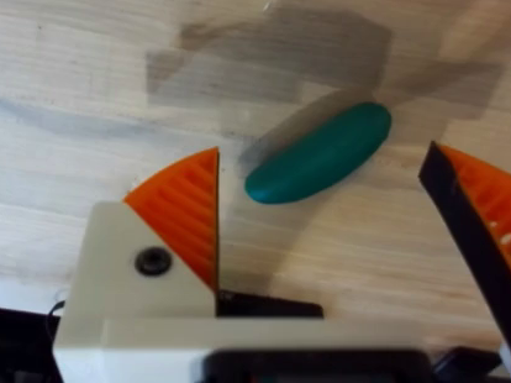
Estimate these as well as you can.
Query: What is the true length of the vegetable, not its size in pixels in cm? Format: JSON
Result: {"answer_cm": 8.6}
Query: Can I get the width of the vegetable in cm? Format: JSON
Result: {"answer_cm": 3.2}
